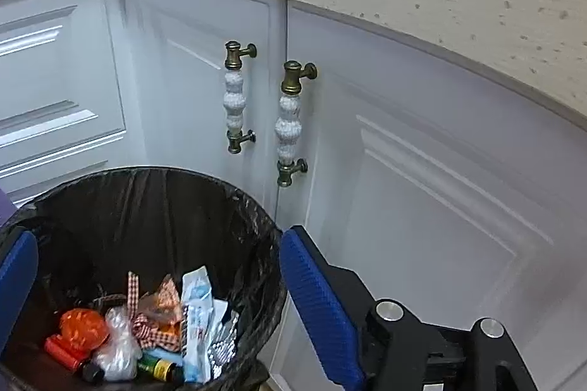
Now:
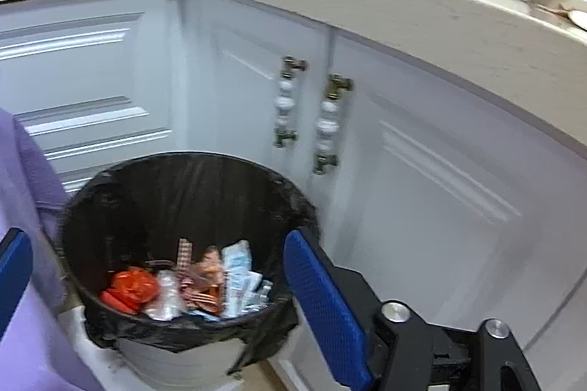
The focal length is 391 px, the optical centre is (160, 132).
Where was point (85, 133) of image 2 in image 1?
[31, 146]
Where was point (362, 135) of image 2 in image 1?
[334, 135]
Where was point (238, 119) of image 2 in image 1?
[191, 117]
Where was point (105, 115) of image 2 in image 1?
[51, 124]
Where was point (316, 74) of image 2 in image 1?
[271, 61]
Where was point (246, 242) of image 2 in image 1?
[206, 268]
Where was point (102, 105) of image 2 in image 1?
[45, 113]
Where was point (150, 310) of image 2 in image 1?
[100, 357]
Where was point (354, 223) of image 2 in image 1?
[334, 241]
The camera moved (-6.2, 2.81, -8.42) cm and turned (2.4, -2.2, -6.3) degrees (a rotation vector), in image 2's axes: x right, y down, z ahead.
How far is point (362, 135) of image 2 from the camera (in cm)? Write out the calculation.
Match in image 1: (334, 135)
Lens distortion: too large to triangulate
Depth by eye ≈ 37.5 cm
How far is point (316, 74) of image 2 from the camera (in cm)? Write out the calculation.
Match in image 1: (271, 61)
Lens distortion: too large to triangulate
Depth by eye ≈ 42.2 cm
